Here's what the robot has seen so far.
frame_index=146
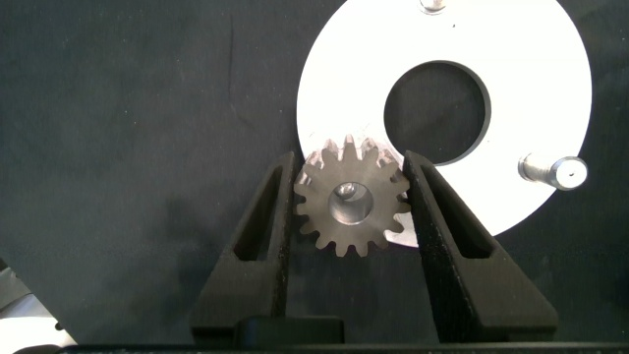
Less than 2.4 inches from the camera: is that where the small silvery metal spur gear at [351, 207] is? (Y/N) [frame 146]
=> N
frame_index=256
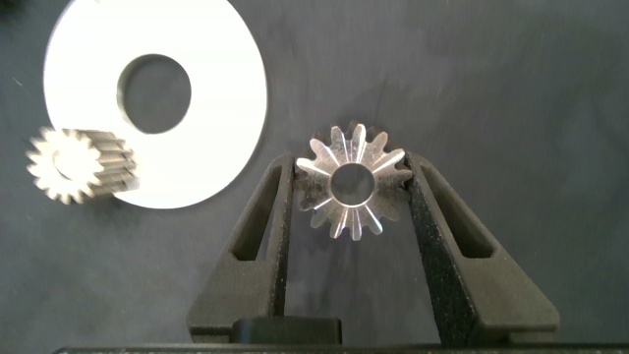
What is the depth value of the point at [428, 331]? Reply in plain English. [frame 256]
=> The image puts the point at [428, 331] at a depth of 7.8 inches.
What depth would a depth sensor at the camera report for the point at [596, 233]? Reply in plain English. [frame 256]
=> The distance between the camera and the point at [596, 233] comes out to 7.3 inches.
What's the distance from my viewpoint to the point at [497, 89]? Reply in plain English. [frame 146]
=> The distance between the lens and the point at [497, 89] is 5.7 inches.
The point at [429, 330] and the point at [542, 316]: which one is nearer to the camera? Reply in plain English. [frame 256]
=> Of the two, the point at [429, 330] and the point at [542, 316], the one nearest the camera is the point at [542, 316].
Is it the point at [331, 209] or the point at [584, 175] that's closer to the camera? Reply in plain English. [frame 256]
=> Weighing the point at [331, 209] against the point at [584, 175] for camera distance, the nearer is the point at [331, 209].
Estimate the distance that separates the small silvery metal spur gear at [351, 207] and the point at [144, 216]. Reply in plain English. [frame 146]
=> Going straight from the small silvery metal spur gear at [351, 207] to the point at [144, 216] covers 5.4 inches.
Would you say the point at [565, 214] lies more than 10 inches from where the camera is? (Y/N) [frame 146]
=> N
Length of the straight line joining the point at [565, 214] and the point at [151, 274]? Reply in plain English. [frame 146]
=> The distance separating the point at [565, 214] and the point at [151, 274] is roughly 9.3 inches.
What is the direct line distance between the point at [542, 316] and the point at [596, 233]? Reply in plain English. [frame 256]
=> A straight line from the point at [542, 316] to the point at [596, 233] would be 6.6 inches long.
